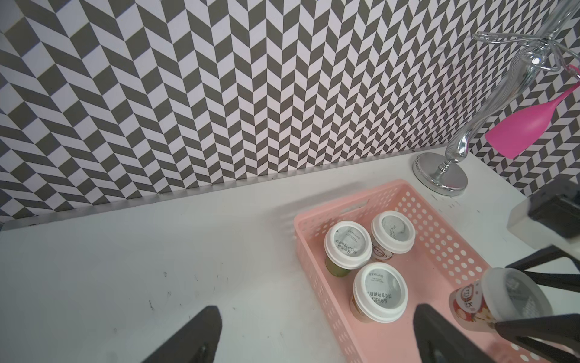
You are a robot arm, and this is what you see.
How far from the camera would you say the green-sided tub seen at <337, 268> is, in centimetres?
Answer: 32.9 cm
How far from the camera would you say the brownish tub seen at <379, 292> is, in centimetres?
Answer: 27.3 cm
How far from the camera would you say the yogurt tub seen at <467, 303> is, in centimetres?
Answer: 25.6 cm
How far from the camera would you say the red-printed tub seen at <393, 232> is, in centimetres?
Answer: 34.3 cm
How wide does the hand have to open to take the green-sided tub seen at <337, 268>, in centimetres?
Answer: 7.1 cm
